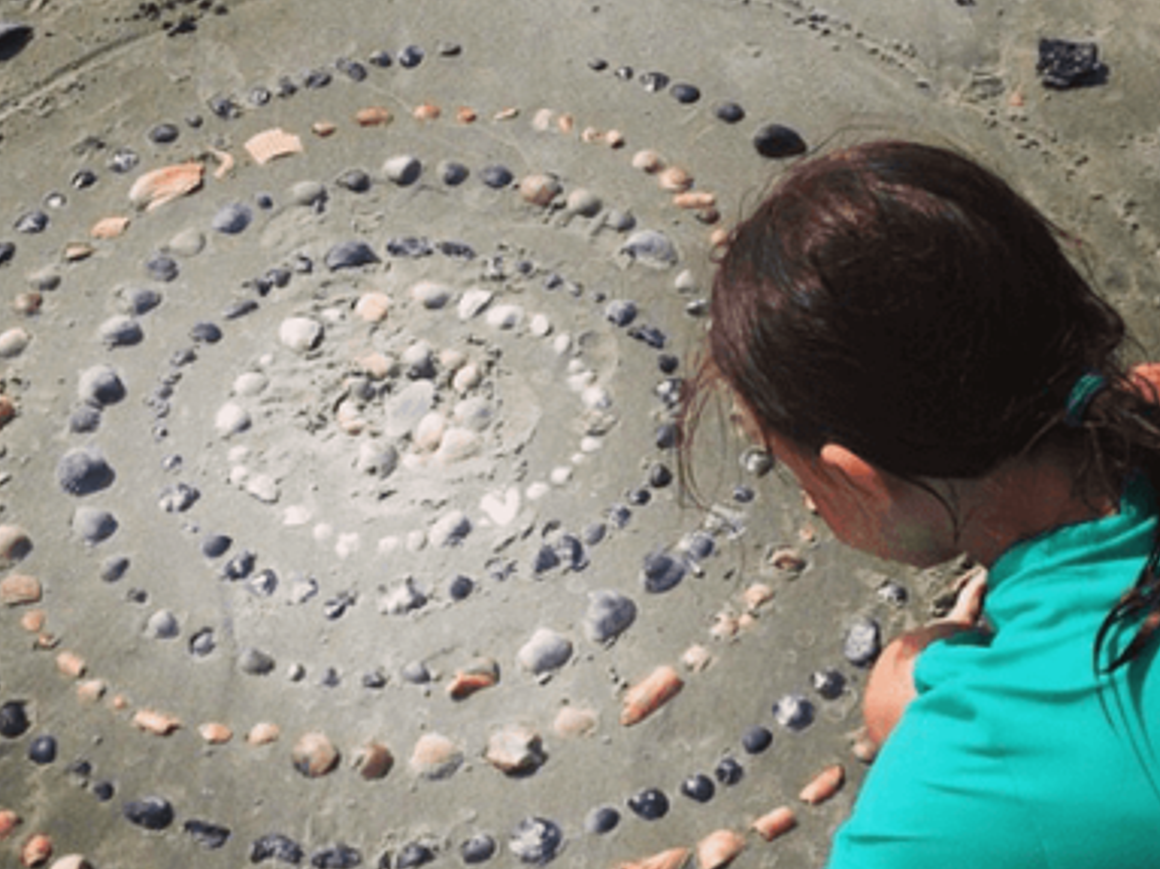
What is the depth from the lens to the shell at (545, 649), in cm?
293.8
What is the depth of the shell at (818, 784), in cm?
275.6
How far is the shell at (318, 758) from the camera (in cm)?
286.7
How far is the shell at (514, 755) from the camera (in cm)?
284.2
